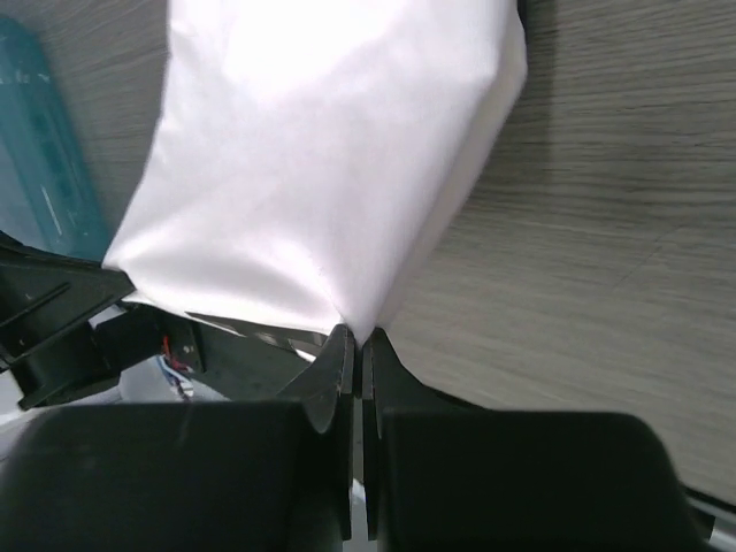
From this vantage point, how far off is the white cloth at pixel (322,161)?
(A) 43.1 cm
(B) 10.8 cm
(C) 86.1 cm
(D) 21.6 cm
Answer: (D)
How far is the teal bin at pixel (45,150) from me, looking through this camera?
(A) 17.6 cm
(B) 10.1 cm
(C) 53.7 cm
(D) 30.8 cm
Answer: (C)
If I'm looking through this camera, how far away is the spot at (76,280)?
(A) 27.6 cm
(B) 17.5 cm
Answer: (A)
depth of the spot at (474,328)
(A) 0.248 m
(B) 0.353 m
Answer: (A)
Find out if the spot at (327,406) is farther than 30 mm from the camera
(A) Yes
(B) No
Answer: (A)
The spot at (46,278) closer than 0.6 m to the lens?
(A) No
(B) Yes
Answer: (B)
